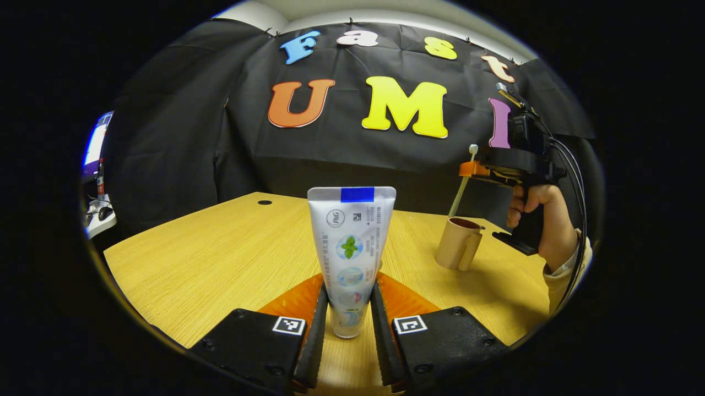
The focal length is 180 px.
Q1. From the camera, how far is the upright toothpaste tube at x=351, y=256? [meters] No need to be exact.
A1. Its depth is about 0.09 meters.

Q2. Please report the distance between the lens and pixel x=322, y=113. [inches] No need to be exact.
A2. It's 24 inches away.

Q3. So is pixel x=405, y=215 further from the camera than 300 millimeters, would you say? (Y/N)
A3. Y

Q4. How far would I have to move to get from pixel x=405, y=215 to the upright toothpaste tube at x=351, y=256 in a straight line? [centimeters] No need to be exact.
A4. They're about 55 centimeters apart.

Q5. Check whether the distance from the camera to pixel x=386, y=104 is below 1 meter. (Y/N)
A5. Y

